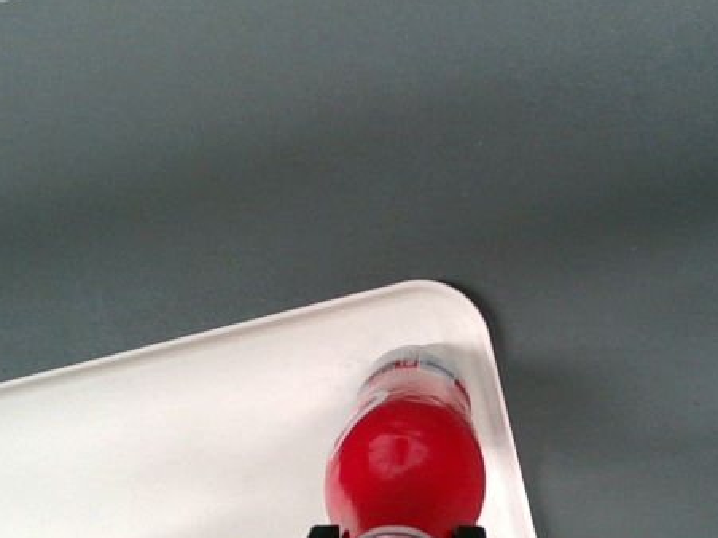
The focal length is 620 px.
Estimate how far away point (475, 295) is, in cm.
31.4
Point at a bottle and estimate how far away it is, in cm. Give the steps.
Pixel: (405, 476)
Edges: (330, 518), (476, 518)
Apparent size = 476 - 330 = 146 px
Physical size ≈ 3.9 cm
Distance = focal length · physical size / apparent size = 620 · 3.9 / 146 = 16.6 cm
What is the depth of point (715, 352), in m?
0.307
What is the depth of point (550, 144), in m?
0.305
